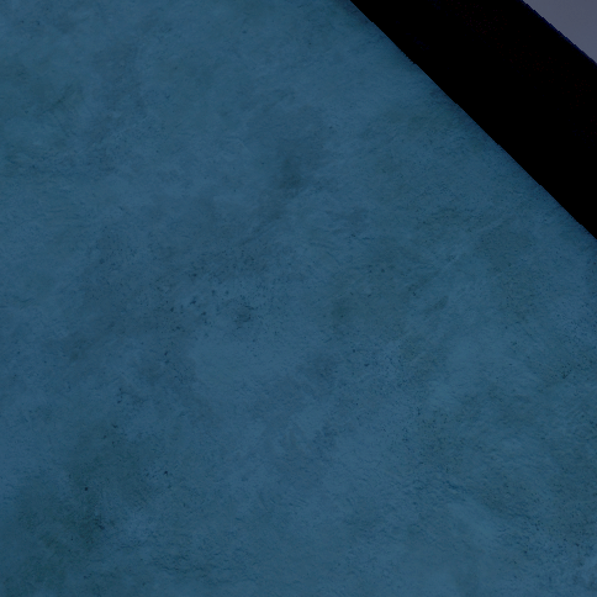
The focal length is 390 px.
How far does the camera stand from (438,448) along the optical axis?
956 millimetres

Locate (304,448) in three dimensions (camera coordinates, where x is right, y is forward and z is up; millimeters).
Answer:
(11, 967, -372)

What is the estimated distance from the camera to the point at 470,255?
1.06 meters

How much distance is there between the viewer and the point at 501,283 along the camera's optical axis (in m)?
1.04

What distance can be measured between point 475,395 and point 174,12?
4.76ft

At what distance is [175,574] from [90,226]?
3.14ft

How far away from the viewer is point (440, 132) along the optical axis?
114cm

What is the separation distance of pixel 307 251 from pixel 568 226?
2.18 ft

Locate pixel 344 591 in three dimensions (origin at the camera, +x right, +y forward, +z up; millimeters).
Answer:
(105, 893, -676)

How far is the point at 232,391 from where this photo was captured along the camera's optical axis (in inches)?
39.5

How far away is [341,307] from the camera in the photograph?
1042 millimetres

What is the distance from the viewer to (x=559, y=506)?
36.2 inches

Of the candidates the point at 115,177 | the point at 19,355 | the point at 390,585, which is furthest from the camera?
the point at 115,177

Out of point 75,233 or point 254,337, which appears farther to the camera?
point 75,233

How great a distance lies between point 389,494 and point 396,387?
0.25 metres

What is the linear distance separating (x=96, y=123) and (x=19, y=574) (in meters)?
1.27

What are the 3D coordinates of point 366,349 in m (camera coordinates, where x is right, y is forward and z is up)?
(0.17, 1.01, -0.13)

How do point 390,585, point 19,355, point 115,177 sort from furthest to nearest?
point 115,177 → point 19,355 → point 390,585

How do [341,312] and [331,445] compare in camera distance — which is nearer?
[331,445]

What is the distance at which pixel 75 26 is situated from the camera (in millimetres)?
1290

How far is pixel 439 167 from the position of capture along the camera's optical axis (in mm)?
1117

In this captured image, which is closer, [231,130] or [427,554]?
[427,554]

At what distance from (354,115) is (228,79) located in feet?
1.31
